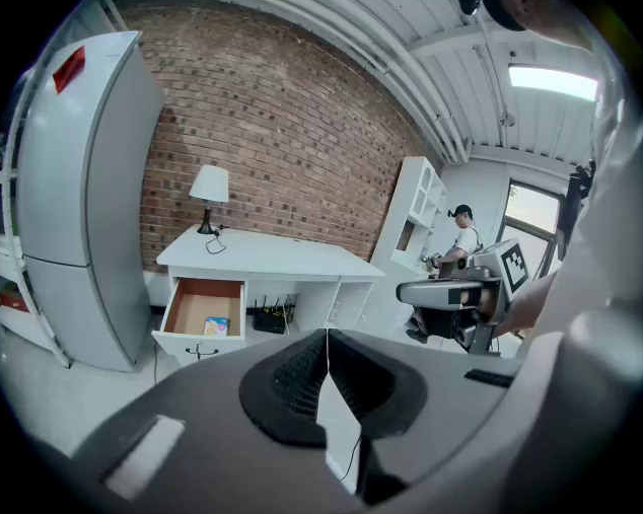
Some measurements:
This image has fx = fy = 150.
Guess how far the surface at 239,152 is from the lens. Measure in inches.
32.6 inches
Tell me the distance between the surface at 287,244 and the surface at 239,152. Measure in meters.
0.712 meters
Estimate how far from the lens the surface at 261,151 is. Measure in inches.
35.0 inches
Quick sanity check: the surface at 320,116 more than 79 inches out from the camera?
nope
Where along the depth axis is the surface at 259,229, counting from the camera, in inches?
43.5 inches
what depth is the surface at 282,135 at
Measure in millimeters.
903 millimeters
